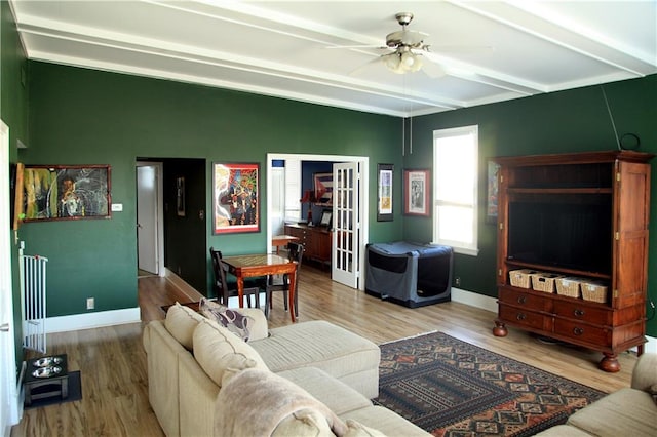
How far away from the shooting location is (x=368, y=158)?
7.18 meters

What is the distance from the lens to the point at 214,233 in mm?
5984

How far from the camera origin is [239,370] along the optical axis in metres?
2.04

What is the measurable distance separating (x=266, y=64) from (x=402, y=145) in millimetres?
3343

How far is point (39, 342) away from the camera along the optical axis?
4.54 metres

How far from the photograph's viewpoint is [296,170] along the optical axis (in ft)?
34.9

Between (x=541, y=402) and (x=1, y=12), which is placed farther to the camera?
(x=541, y=402)

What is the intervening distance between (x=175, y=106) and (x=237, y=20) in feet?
8.38

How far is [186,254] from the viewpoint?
6.90 m

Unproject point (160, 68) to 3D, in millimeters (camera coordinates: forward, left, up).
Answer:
(5113, 1812, 1623)

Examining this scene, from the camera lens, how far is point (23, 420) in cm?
321

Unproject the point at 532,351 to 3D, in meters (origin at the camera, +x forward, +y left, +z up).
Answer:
(4.60, -1.98, -1.29)

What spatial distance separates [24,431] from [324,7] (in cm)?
342

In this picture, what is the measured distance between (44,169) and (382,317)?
13.4 ft

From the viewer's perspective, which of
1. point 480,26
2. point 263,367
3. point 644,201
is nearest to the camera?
point 263,367

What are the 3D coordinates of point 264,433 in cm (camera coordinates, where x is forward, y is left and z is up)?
(161, 22, -73)

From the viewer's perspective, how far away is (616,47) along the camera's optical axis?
12.5ft

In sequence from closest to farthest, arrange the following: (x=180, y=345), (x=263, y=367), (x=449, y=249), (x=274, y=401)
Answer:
(x=274, y=401) < (x=263, y=367) < (x=180, y=345) < (x=449, y=249)

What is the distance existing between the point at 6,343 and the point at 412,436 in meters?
2.49

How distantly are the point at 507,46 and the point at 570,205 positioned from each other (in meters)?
1.78

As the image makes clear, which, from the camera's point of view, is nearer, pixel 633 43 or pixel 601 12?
pixel 601 12

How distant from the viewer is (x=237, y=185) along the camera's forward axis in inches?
239

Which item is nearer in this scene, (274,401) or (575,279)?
(274,401)
